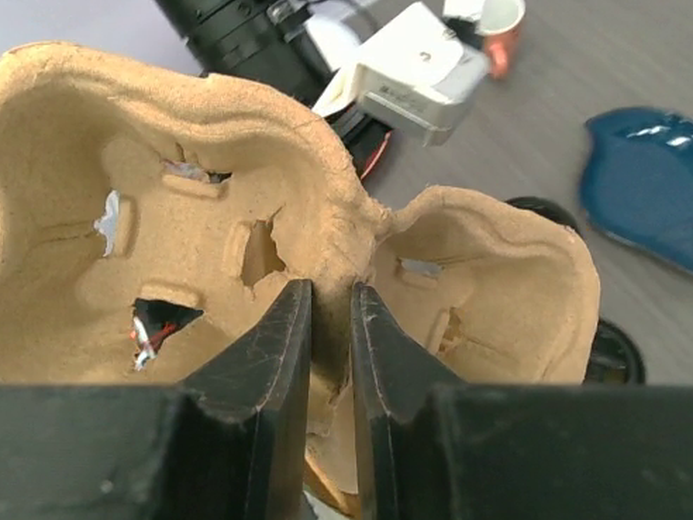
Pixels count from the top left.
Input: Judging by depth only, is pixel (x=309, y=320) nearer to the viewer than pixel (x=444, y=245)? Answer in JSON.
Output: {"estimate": true}
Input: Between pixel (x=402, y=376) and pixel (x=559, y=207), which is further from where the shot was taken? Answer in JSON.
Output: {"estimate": "pixel (x=559, y=207)"}
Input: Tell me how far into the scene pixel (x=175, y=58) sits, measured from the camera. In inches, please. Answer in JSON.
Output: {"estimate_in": 30}
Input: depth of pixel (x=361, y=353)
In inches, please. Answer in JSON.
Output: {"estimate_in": 4}
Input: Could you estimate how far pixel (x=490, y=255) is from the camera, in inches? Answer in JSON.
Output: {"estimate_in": 7}
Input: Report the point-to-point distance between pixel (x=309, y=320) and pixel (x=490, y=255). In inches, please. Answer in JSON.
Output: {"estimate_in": 3}
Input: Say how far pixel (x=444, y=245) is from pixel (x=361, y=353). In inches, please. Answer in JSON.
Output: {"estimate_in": 3}
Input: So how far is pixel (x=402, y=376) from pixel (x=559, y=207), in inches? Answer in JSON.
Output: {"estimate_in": 17}
